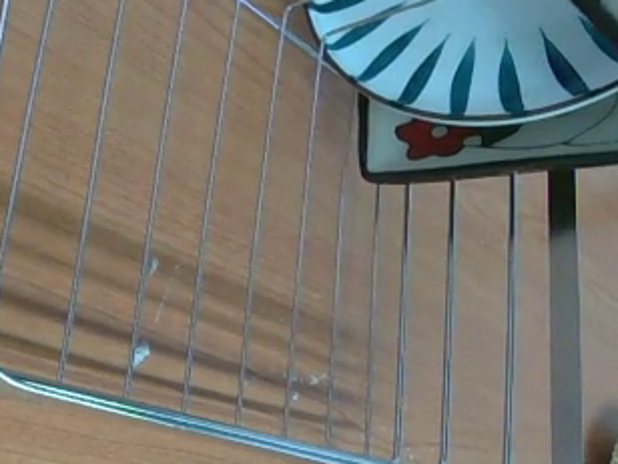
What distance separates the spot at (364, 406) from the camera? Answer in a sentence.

The estimated depth of the spot at (364, 406) from the camera is 17.1 inches.

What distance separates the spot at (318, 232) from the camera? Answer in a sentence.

The estimated depth of the spot at (318, 232) from the camera is 16.8 inches.

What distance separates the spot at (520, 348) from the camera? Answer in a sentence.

The estimated depth of the spot at (520, 348) from the camera is 23.5 inches.

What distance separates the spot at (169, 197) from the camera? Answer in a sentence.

The estimated depth of the spot at (169, 197) from the camera is 13.6 inches.

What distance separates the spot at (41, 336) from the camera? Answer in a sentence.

The estimated depth of the spot at (41, 336) from the camera is 11.1 inches.

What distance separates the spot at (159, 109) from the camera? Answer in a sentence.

The estimated depth of the spot at (159, 109) from the camera is 13.9 inches.

